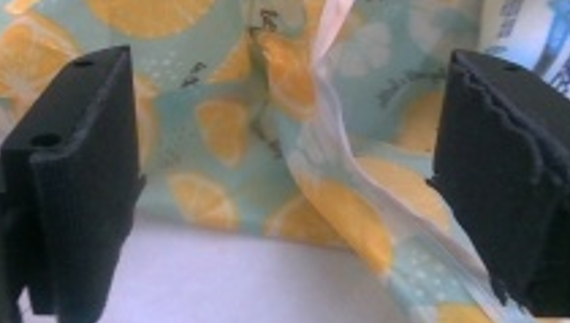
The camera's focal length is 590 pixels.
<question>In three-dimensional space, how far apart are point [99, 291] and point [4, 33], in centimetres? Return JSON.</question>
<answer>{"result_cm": 14.9}</answer>
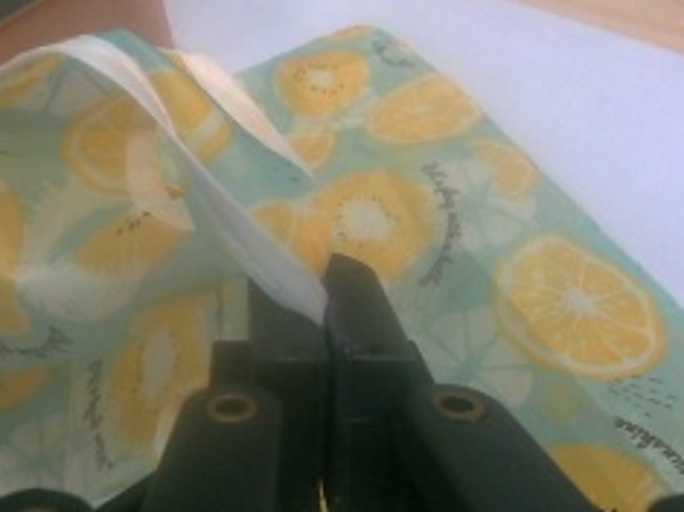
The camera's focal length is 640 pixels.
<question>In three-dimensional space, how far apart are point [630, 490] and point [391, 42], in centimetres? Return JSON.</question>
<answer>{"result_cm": 22.6}</answer>
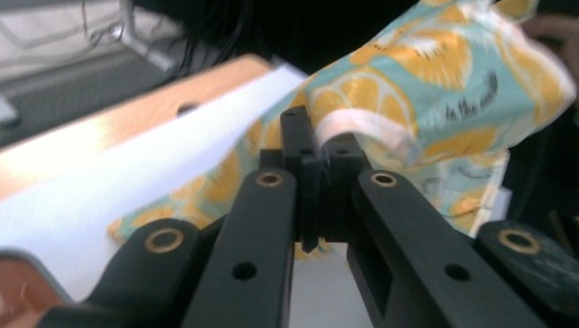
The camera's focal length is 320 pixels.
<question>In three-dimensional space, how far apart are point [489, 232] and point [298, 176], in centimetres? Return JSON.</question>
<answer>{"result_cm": 4.7}</answer>
